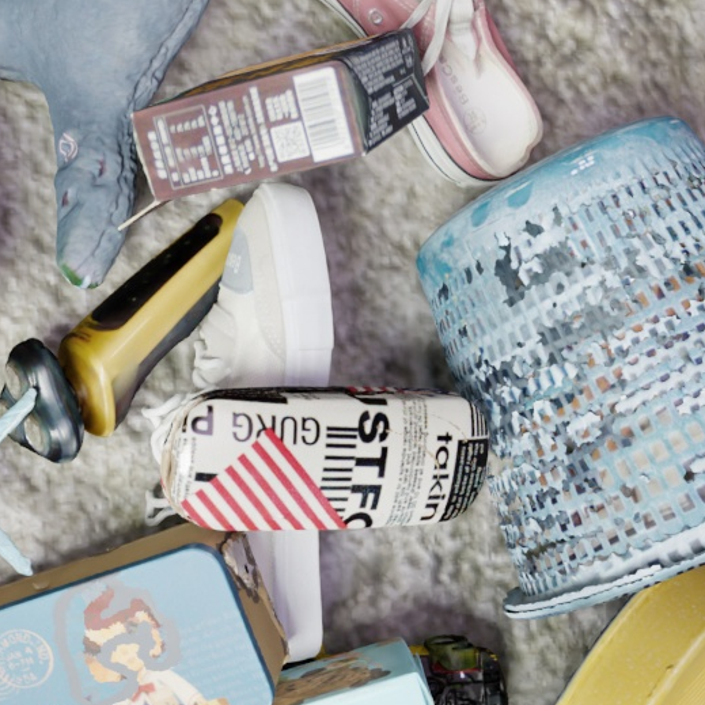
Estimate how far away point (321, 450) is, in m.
0.530
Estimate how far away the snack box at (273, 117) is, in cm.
58.1
